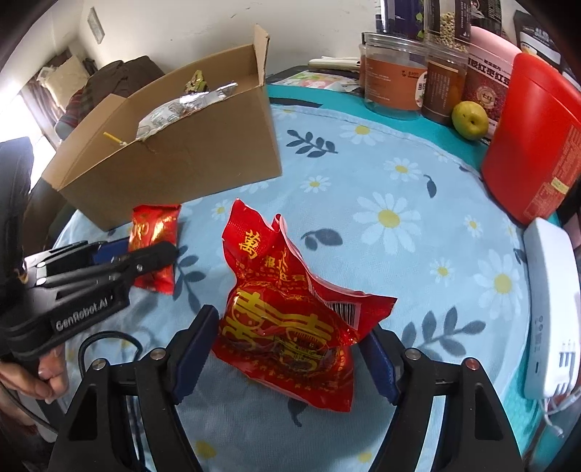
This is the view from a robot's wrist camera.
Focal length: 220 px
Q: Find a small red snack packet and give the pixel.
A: [155, 227]
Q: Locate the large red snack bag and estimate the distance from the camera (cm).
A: [286, 320], 9 cm
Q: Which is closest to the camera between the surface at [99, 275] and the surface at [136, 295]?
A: the surface at [99, 275]
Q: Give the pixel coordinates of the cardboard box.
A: [174, 159]
